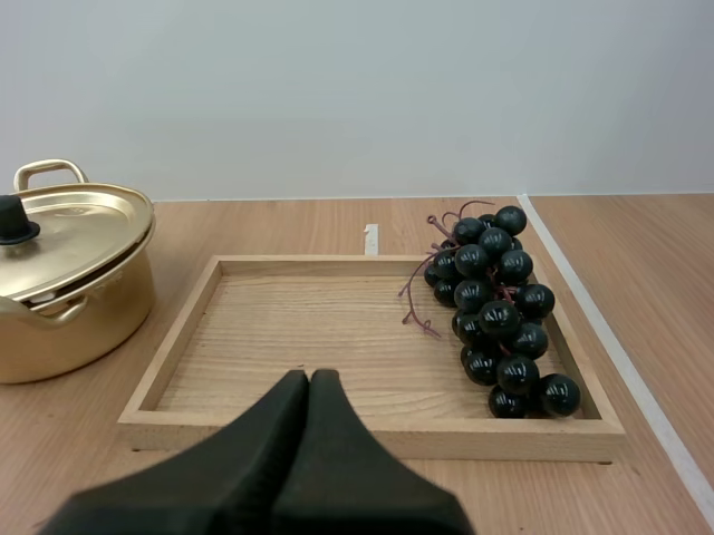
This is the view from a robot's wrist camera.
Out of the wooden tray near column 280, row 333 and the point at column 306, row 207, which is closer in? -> the wooden tray near column 280, row 333
